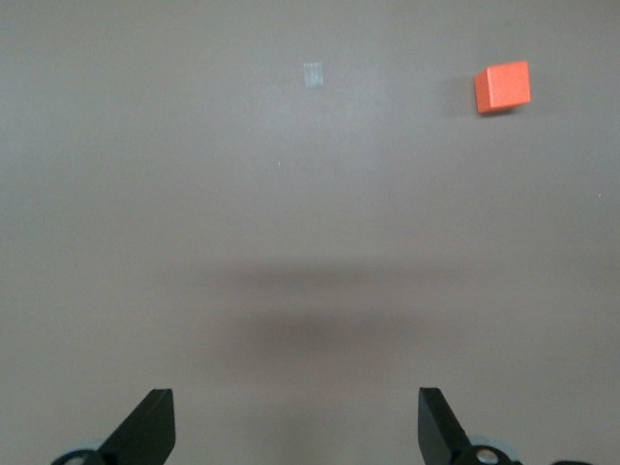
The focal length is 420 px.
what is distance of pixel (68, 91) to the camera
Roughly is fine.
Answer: approximately 58 cm
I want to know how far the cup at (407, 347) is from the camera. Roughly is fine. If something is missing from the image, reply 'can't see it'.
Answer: can't see it
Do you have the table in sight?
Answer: yes
